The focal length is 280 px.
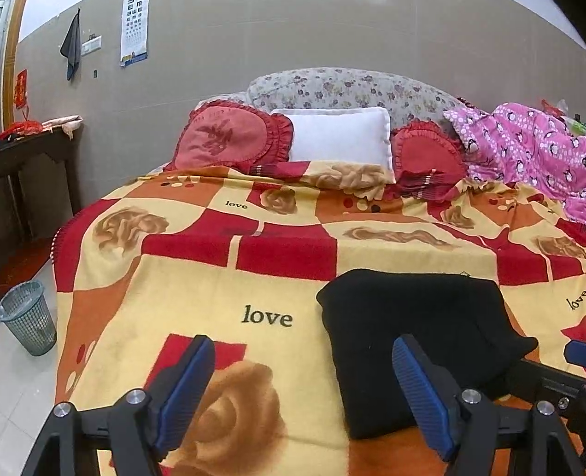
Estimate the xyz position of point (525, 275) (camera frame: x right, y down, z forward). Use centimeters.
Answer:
(36.1, 4.9, 33.0)

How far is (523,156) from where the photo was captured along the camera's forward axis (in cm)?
87.1

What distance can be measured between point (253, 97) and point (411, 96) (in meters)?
0.580

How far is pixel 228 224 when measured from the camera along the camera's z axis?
1.870ft

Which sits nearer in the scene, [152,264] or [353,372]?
[353,372]

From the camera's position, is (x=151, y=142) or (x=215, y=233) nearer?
(x=215, y=233)

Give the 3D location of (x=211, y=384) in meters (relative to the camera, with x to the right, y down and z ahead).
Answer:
(-0.073, 0.125, 0.216)

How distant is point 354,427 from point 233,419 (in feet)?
0.312

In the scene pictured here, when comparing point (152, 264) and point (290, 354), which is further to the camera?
point (152, 264)

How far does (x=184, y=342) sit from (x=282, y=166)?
62.2 centimetres

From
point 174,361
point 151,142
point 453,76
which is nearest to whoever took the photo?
point 174,361

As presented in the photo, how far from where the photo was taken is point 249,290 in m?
0.319

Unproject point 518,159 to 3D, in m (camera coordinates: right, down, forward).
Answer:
(0.916, -0.347, 0.861)

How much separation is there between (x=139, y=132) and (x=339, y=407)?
5.166ft

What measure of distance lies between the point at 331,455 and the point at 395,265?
0.235m

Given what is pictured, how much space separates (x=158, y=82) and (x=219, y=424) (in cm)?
153.2

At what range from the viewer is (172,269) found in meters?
0.328

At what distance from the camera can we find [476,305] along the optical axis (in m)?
0.235

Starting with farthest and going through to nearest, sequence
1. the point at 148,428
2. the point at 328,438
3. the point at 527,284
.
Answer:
the point at 527,284, the point at 328,438, the point at 148,428

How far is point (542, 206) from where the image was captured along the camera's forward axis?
67.1 cm

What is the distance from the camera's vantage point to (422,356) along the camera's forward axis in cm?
9.2

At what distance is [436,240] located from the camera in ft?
1.471

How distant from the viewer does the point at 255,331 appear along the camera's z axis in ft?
0.911
